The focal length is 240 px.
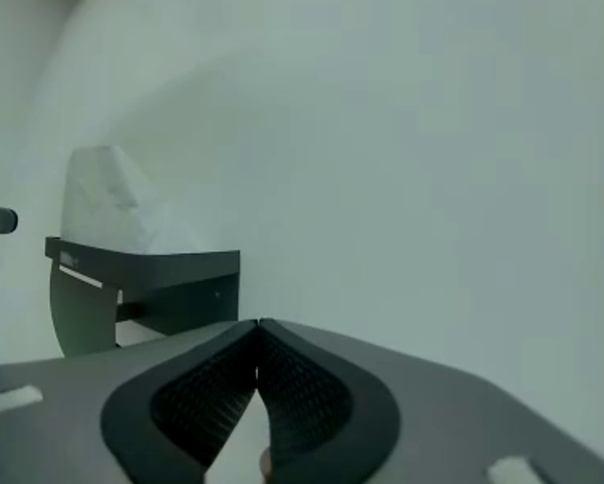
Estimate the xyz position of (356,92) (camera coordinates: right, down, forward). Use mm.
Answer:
(57, -141, 208)

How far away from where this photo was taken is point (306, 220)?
226 mm

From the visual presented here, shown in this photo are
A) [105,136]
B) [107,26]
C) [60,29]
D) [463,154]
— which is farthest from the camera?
[60,29]

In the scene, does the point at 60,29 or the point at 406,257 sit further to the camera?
the point at 60,29

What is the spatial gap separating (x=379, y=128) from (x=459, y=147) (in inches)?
2.84

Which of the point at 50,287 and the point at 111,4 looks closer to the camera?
the point at 50,287

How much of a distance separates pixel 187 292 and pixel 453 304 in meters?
0.268

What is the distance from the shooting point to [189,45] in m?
0.273

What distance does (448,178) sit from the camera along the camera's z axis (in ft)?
0.619

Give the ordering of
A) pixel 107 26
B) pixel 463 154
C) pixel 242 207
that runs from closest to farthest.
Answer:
pixel 463 154
pixel 242 207
pixel 107 26

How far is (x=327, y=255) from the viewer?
220 millimetres

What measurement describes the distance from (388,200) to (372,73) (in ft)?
0.414

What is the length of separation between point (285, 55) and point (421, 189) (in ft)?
0.672

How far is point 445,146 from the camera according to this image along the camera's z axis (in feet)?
0.617

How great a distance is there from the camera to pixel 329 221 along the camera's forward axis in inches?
8.64

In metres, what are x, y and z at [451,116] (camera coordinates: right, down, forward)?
(0.136, -0.104, 0.185)

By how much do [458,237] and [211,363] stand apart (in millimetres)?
197

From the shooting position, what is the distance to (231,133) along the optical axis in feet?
0.814

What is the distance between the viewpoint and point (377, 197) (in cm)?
20.6

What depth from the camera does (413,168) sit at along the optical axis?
197mm

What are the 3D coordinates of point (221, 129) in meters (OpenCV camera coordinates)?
(-0.092, -0.130, 0.252)

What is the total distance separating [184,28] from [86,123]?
0.315 meters

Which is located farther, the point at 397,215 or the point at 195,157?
the point at 195,157
